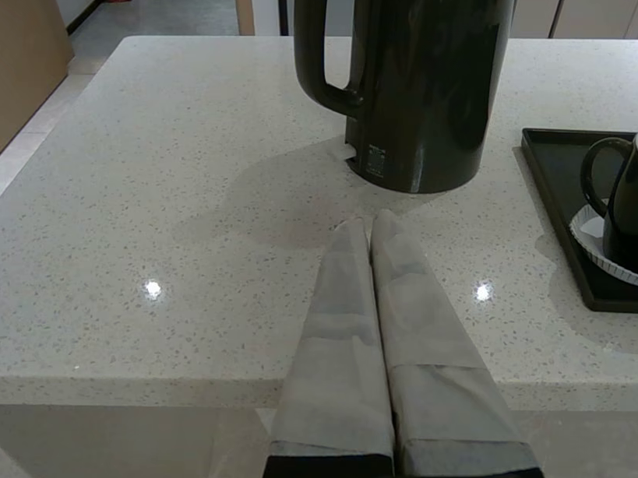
The kettle @ (423, 76) is how far from the camera? Roughly is fine.
Answer:
42 centimetres
What's the distance to the spot at pixel (581, 52) from the camera position? Roughly is fine.
Answer:
75 centimetres
What distance is the spot at pixel (42, 289) from the camera at? Roughly is fine.
Answer:
39 centimetres
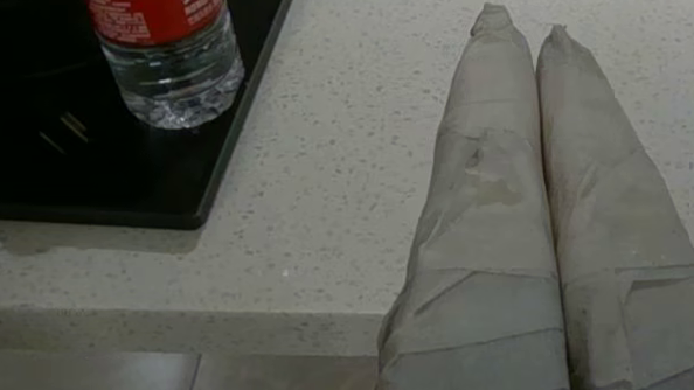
The spot at pixel (326, 231) is how far from the camera? Roughly is fine.
Answer:
37 centimetres
What's the distance to the spot at pixel (147, 41) from the camera position? Roughly is fine.
Answer:
37 centimetres
What distance is the spot at pixel (192, 193) from the camera at? Roughly is fine.
Answer:
39 centimetres
